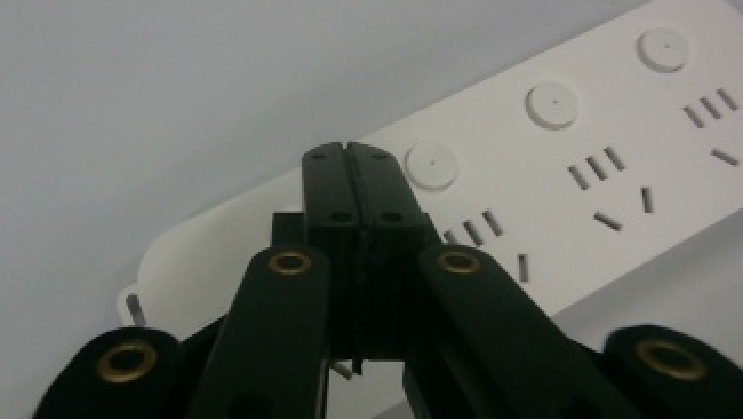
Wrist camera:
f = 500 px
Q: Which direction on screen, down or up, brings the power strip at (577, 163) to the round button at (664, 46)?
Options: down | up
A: up
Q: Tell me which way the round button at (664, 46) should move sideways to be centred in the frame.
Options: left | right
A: left
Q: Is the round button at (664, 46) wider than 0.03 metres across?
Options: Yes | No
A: No
